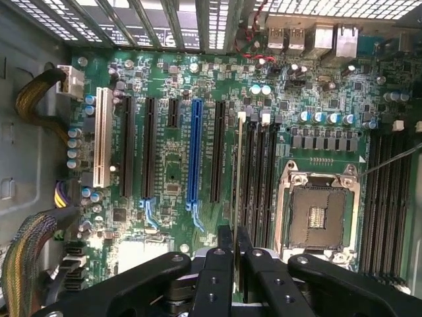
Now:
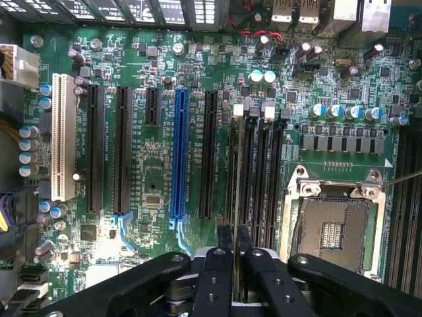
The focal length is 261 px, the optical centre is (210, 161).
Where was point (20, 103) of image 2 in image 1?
[67, 110]
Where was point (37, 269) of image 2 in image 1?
[79, 244]
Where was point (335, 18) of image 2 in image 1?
[315, 46]
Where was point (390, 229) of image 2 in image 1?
[364, 213]
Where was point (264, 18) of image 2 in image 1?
[261, 44]
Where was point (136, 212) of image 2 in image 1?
[158, 198]
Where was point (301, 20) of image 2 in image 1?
[290, 46]
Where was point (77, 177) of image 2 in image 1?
[113, 168]
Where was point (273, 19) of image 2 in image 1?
[268, 46]
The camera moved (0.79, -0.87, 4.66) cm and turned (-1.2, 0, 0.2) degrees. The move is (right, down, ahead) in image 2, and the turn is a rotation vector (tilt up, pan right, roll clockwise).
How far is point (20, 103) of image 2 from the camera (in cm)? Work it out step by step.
Match in image 1: (67, 110)
Lens distortion: small
Without the rotation = (67, 110) rotated by (1.2, 0, -0.2) degrees = (66, 105)
Disparity in x = 66 - 20 = 46 px
Pixels from centre = 66 - 210 = -144 px
Depth = (focal length · move right - pixels from centre · move ahead) / disparity = (261 · 0.79 - (-144) · 4.66) / 46 = (206.19 - (-671.04)) / 46 = 877.23 / 46 = 19.1 cm
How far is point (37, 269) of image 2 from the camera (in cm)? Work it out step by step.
Match in image 1: (79, 244)
Lens distortion: small
Without the rotation = (79, 244) rotated by (1.2, 0, -0.2) degrees = (80, 238)
Disparity in x = 80 - 37 = 43 px
Pixels from centre = 80 - 210 = -130 px
Depth = (focal length · move right - pixels from centre · move ahead) / disparity = (261 · 0.79 - (-130) · 4.66) / 43 = (206.19 - (-605.8)) / 43 = 811.99 / 43 = 18.9 cm
